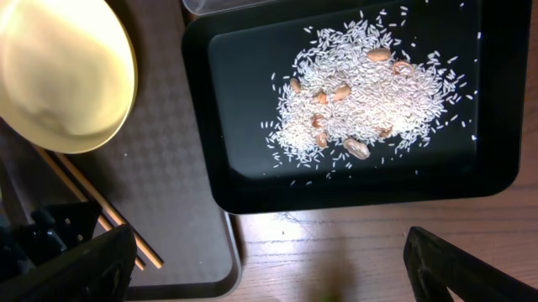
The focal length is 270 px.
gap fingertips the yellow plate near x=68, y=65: 32.4 centimeters
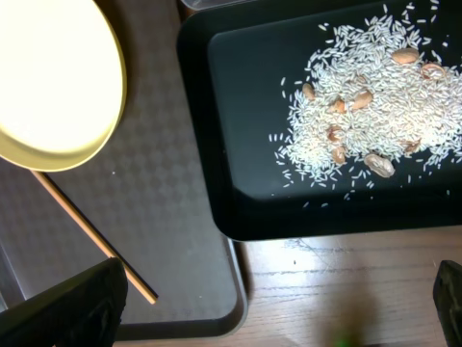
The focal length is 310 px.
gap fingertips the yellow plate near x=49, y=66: 32.1 centimeters
